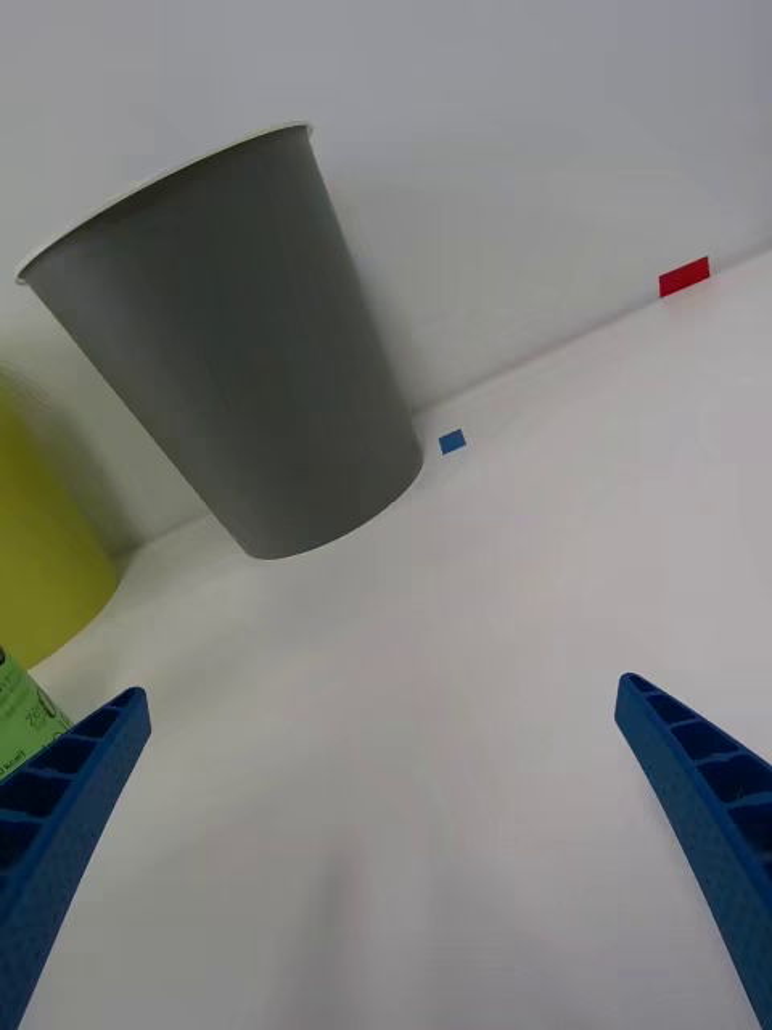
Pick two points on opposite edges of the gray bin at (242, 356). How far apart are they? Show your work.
True span ≈ 22.9 cm
Edge pixels: (153, 182), (317, 546)
Span in pixels = √((317 − 153)² + (546 − 182)²) = 399 px
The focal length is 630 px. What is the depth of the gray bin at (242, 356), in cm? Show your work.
Depth = focal length × true span ÷ span in pixels = 630 × 22.9 ÷ 399 = 36.2 cm
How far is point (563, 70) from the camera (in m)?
0.473
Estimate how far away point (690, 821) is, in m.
0.109
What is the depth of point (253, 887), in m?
0.211
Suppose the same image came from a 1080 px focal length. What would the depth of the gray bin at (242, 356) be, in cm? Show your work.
Depth = focal length × true span ÷ span in pixels = 1080 × 22.9 ÷ 399 = 62.0 cm
